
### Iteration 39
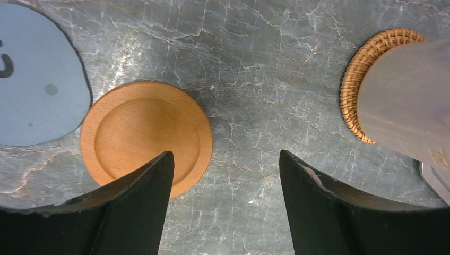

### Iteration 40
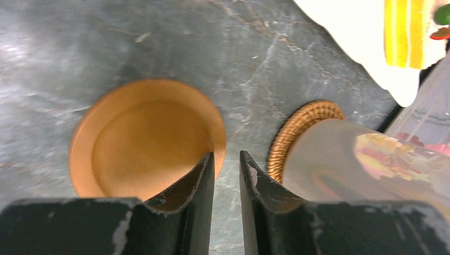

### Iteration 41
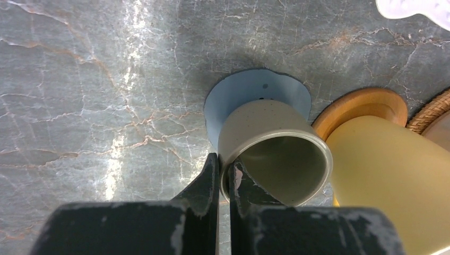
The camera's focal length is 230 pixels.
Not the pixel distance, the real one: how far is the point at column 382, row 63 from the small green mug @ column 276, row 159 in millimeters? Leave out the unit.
105
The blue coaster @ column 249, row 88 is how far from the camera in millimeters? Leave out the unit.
158
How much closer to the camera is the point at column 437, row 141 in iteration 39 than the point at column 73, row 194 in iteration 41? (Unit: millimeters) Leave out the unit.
66
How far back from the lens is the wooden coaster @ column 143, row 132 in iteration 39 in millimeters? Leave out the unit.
159
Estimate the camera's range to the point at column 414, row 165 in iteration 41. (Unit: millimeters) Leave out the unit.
131
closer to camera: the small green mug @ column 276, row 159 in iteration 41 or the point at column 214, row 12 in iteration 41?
point at column 214, row 12 in iteration 41
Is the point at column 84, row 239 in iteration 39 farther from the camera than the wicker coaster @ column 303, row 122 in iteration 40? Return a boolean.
False
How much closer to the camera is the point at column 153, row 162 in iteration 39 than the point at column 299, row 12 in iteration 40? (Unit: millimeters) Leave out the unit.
34
